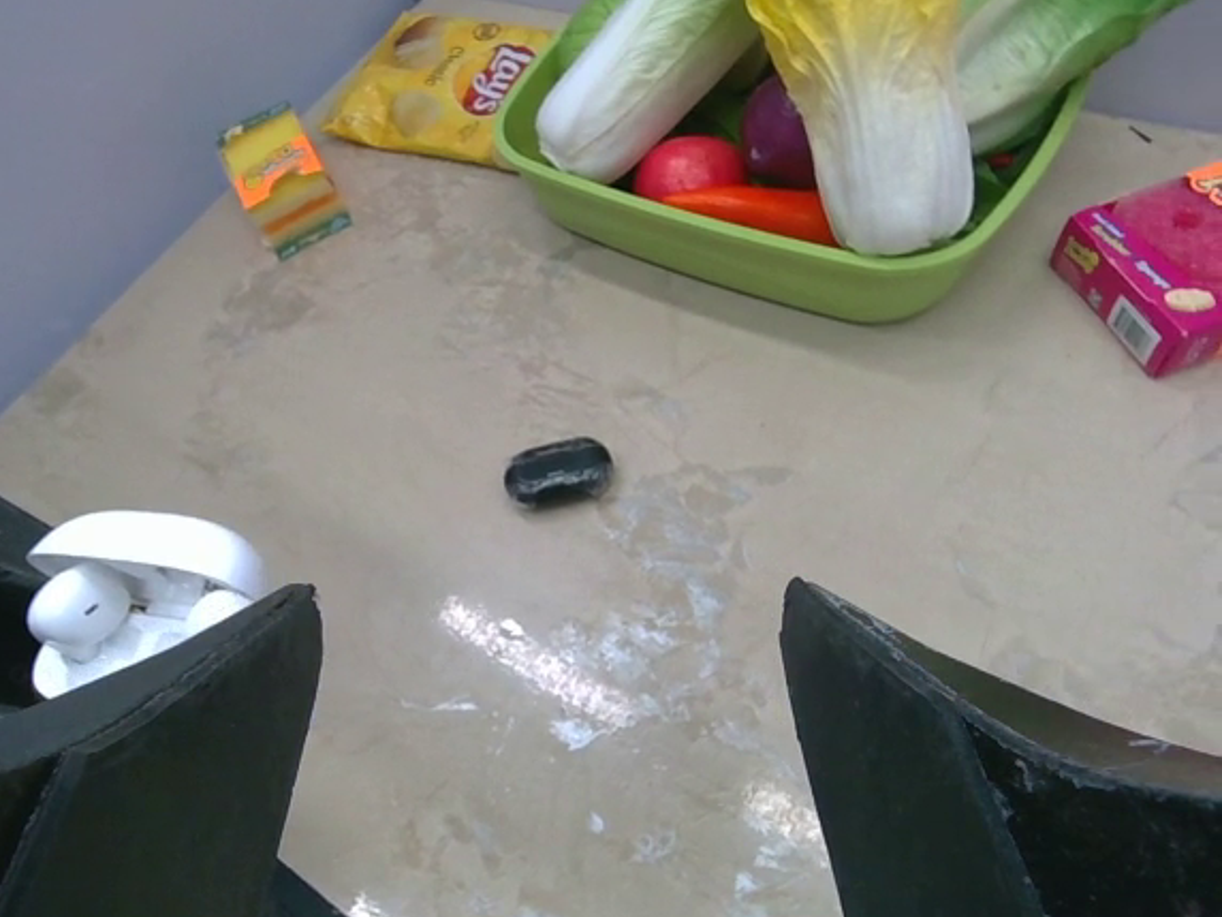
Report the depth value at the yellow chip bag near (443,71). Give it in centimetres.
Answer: 73.5 centimetres.
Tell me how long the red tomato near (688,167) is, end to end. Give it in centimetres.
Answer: 6.9 centimetres.
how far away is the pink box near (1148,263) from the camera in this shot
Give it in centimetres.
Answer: 47.1 centimetres.
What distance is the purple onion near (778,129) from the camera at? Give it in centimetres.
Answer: 50.0 centimetres.
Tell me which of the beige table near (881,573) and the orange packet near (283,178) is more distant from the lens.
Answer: The orange packet.
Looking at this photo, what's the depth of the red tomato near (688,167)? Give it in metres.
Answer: 0.533 metres.
